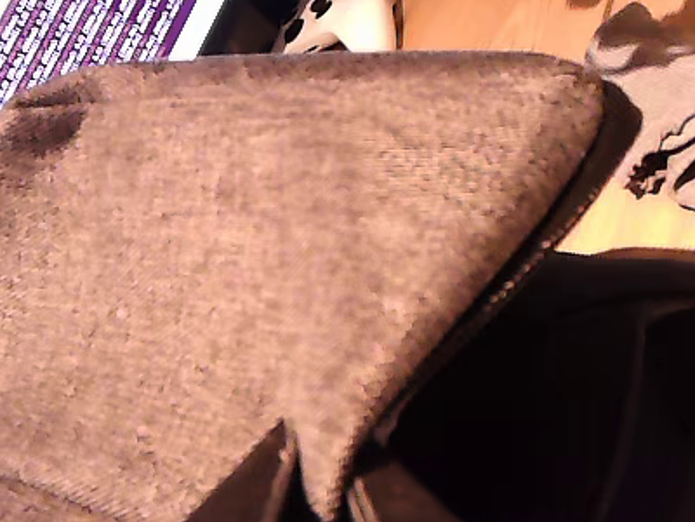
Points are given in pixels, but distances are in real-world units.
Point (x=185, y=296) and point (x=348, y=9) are fifty-three centimetres apart.
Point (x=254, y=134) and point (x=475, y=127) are five centimetres apart.
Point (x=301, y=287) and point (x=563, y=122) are five centimetres apart.
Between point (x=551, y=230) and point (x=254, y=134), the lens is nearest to point (x=551, y=230).
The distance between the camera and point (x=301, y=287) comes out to fourteen centimetres.
